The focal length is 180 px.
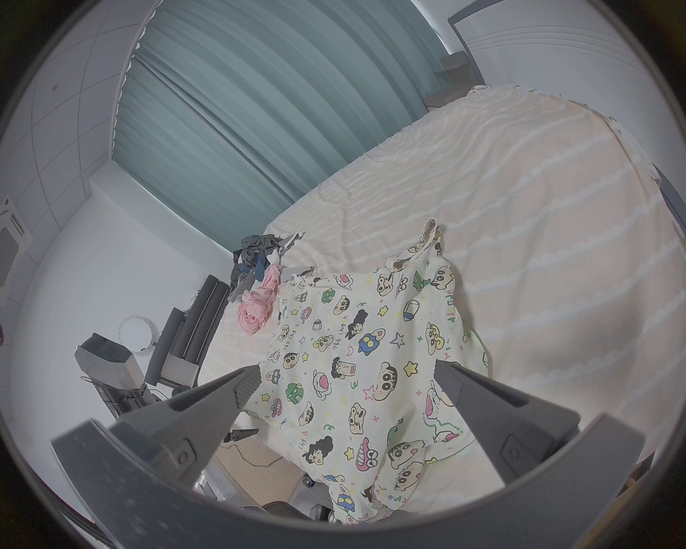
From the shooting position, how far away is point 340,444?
23.9 cm

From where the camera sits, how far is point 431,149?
21.21 inches

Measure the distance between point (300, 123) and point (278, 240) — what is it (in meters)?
0.96

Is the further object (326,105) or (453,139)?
(326,105)

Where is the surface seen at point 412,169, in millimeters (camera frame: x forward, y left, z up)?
(567, -242, 363)

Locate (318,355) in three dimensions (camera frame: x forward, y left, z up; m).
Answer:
(0.377, 0.051, -0.174)

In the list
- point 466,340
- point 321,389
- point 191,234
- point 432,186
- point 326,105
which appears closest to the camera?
point 466,340

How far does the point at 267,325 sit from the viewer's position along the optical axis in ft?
2.09

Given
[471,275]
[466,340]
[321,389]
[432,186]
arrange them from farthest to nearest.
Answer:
1. [432,186]
2. [321,389]
3. [471,275]
4. [466,340]

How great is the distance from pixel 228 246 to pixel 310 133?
203.1 centimetres

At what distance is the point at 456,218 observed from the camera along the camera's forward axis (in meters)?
0.35

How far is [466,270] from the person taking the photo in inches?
10.99

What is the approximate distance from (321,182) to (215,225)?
1.63 meters

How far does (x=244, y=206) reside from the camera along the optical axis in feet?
6.11

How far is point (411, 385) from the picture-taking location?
9.08 inches

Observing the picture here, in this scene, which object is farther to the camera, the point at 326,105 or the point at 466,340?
the point at 326,105

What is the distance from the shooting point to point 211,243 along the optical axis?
7.771 ft

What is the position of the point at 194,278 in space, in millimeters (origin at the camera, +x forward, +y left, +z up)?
(2278, 2190, -60)

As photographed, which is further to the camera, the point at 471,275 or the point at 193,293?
the point at 193,293

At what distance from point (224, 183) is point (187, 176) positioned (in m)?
0.54

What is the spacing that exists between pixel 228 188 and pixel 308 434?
218.3 centimetres

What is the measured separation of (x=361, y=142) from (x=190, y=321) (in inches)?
108.06

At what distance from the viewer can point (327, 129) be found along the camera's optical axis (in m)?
1.18
